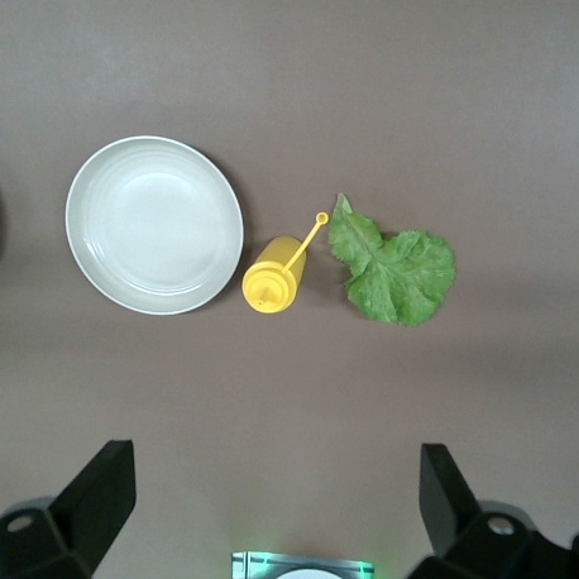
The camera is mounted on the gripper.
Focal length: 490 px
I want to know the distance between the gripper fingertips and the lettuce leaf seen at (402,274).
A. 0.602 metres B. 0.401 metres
B. 0.401 metres
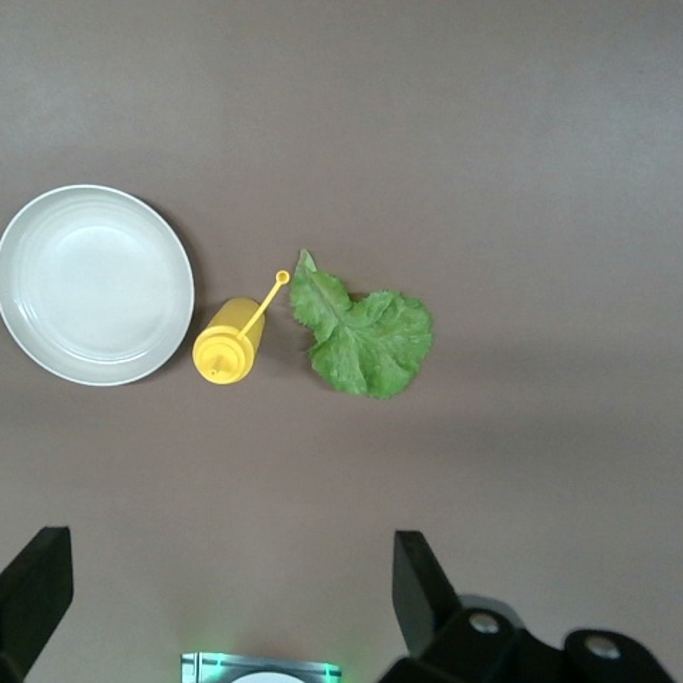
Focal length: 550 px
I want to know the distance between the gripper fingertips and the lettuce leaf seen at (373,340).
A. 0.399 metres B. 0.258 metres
A. 0.399 metres
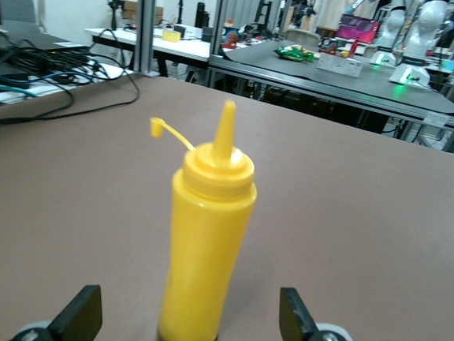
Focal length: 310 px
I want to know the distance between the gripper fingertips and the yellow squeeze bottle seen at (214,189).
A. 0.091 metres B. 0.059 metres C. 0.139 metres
B. 0.059 metres
